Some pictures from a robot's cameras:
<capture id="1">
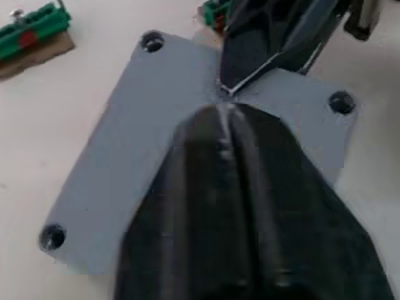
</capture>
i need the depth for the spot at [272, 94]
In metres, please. 0.151m
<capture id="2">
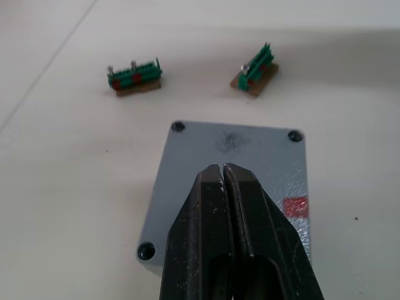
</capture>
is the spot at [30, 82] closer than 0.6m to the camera yes
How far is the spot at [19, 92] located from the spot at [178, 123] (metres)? 0.217m
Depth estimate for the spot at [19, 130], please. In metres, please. 0.239m
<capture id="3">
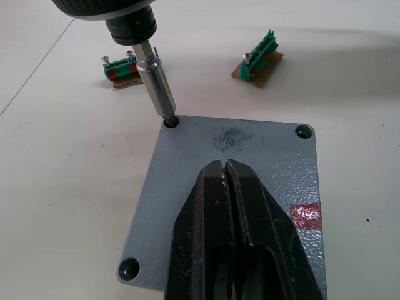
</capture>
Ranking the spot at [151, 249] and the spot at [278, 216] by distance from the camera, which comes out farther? the spot at [151, 249]
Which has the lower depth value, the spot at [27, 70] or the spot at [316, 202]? the spot at [316, 202]
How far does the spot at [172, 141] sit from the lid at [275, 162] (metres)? 0.046m
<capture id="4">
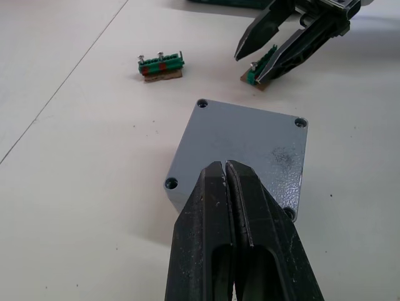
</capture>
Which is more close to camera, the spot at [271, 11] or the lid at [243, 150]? the lid at [243, 150]
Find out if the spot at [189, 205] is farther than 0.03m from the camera yes
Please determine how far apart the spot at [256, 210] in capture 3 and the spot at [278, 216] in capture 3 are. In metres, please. 0.007m
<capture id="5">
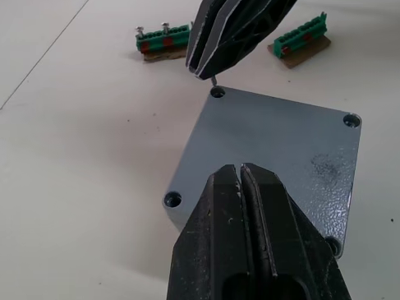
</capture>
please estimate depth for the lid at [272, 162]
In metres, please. 0.144m
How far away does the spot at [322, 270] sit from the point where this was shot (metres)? 0.059m
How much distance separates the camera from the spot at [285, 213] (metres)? 0.068m
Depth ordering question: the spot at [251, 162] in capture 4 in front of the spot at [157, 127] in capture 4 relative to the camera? yes
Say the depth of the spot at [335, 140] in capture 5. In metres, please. 0.147m
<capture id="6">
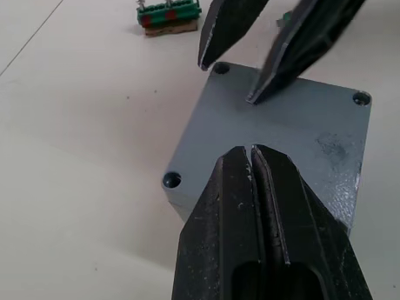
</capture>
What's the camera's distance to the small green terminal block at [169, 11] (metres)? 0.254m
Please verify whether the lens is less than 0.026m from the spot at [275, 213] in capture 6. no
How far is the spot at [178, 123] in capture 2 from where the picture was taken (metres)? 0.146m
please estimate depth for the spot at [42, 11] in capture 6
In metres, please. 0.307m
